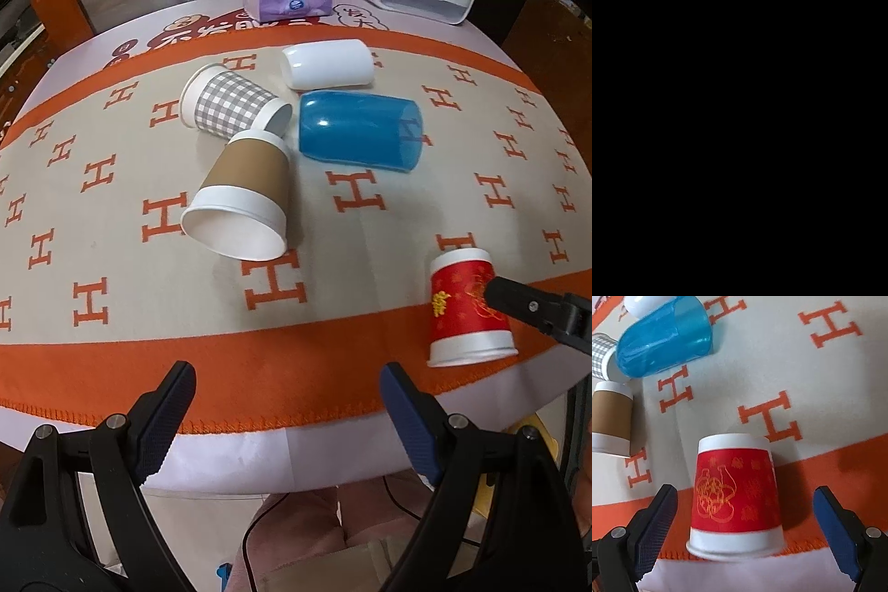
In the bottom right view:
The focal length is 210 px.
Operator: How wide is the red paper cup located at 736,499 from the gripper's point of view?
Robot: Around 2.2 in.
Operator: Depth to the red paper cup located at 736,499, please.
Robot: Around 4.7 in.
